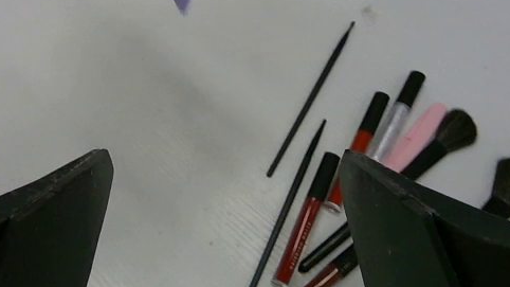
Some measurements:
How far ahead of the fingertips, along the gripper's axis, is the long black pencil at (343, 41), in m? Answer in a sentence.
Along the gripper's pointing direction, the long black pencil at (343, 41) lies ahead of the fingertips by 0.198 m.
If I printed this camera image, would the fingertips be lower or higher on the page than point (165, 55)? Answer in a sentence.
The fingertips are lower in the camera image.
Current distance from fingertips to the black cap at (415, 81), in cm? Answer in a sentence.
The black cap at (415, 81) lies roughly 24.4 cm from the fingertips.
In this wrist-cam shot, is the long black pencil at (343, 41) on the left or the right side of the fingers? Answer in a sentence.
Horizontally, the long black pencil at (343, 41) is offset from the gripper to the right.
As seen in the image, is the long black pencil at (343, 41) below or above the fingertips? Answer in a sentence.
In the image, the long black pencil at (343, 41) is above the fingertips.
